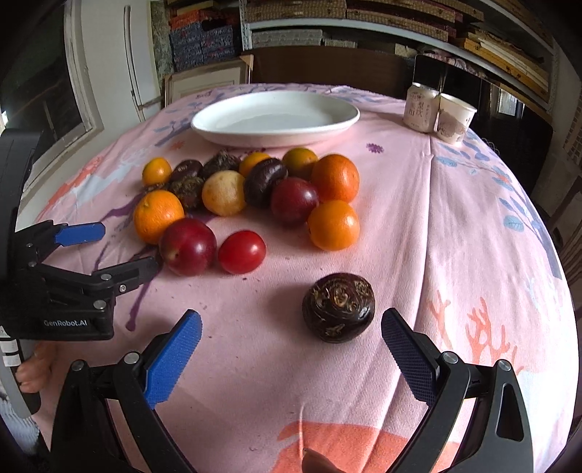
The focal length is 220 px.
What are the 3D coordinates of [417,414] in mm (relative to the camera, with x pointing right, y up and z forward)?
(70, -93, 84)

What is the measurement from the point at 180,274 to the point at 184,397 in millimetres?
81

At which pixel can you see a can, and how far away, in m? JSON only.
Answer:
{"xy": [420, 109], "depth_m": 0.293}

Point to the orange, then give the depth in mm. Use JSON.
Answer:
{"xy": [158, 215], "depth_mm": 148}

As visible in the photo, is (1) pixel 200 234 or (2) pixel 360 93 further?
(2) pixel 360 93

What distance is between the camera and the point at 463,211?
184 mm

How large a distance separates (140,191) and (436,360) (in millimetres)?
319

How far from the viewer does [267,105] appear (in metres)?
0.37

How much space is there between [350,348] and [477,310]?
0.11m

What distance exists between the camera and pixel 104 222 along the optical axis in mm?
198

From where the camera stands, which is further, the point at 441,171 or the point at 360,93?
the point at 360,93

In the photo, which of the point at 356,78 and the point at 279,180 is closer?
the point at 279,180

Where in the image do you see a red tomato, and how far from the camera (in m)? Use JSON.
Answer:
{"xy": [242, 251], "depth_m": 0.138}

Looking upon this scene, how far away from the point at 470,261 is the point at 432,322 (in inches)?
3.01

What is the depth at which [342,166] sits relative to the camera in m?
0.17

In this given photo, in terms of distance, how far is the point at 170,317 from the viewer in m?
0.13

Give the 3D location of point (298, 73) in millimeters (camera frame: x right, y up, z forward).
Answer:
(32, 933, 933)

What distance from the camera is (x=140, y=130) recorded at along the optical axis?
0.37 meters

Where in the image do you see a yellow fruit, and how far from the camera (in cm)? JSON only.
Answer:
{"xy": [224, 193], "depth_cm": 17.2}

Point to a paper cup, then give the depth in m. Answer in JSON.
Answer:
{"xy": [455, 118], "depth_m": 0.257}

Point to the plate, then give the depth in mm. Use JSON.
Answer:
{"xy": [275, 116], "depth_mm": 338}

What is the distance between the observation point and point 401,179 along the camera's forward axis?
0.22 m

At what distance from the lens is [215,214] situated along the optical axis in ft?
0.63
